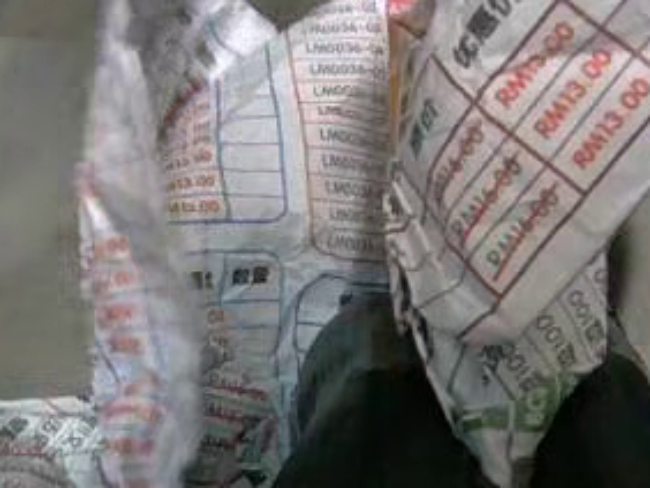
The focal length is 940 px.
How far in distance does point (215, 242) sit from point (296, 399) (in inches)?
0.77

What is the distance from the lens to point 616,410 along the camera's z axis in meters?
0.060

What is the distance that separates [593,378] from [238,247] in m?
0.047

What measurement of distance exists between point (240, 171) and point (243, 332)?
0.68 inches

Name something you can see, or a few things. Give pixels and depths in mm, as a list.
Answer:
- crumpled printed white paper [346, 180]: 101 mm

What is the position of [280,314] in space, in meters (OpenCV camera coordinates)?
(-0.005, 0.008, 0.100)

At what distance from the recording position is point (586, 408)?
6.1 cm

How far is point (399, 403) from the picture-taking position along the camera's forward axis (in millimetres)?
61

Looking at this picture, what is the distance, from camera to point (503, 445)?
63 millimetres

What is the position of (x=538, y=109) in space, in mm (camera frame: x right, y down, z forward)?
(14, -9, 60)

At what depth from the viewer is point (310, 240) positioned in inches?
3.96

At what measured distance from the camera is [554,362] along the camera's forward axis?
64 millimetres

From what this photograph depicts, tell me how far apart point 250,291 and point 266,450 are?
1.7 cm

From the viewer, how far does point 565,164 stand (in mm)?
60

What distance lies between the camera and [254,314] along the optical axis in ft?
0.327
